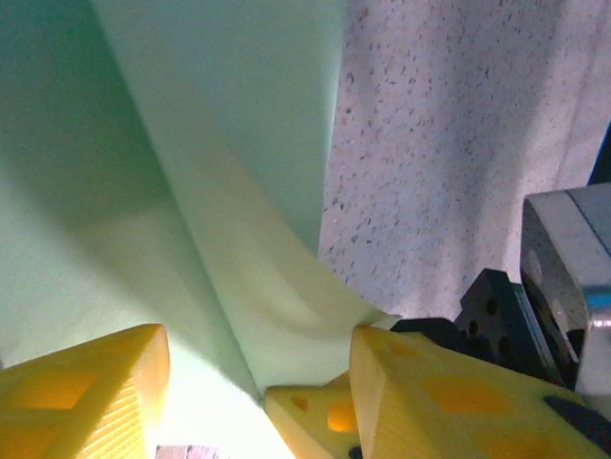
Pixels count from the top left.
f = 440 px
What vertical jog, in the tool frame, puts the fingertips in line with the paper near (230, 65)? No need to be exact. Write numbers in words.
Answer:
Five centimetres up
Is the gripper going to be short of the paper near (230, 65) even after moving 2 centimetres in the direction it points? Answer yes or no.
Answer:
Yes
